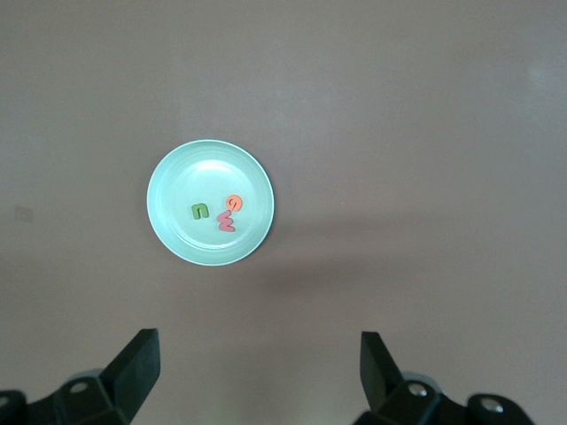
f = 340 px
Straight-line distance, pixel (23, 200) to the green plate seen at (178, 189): 26.3 cm.
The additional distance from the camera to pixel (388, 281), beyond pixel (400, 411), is 47.5 cm.
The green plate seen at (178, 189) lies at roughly 55.1 cm from the camera.
